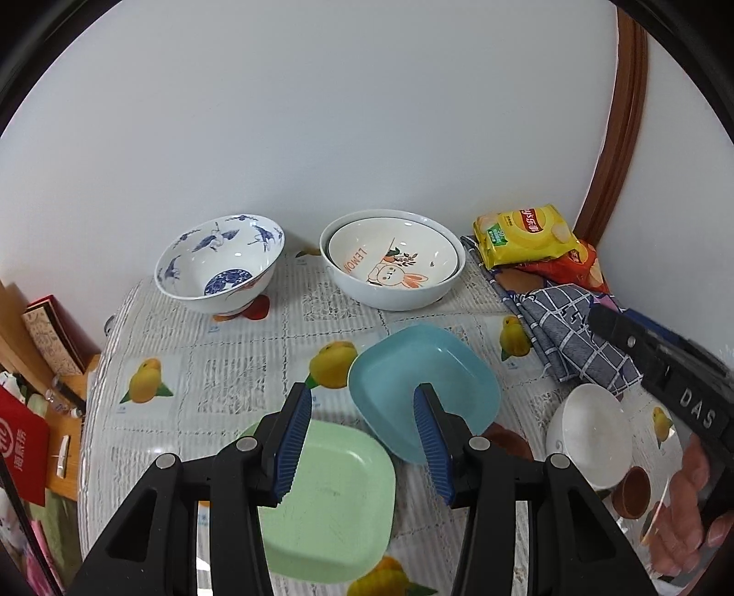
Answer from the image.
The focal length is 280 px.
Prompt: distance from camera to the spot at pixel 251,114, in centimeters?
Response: Somewhere near 28.6 cm.

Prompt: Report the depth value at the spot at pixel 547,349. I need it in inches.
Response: Roughly 12.2 in from the viewpoint.

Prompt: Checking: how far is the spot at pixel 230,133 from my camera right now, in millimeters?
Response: 298 mm from the camera.

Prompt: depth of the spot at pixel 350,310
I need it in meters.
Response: The camera is 0.370 m from the spot at pixel 350,310.

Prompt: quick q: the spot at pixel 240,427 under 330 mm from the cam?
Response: yes

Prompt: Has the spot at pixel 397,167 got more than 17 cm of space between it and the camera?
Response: yes

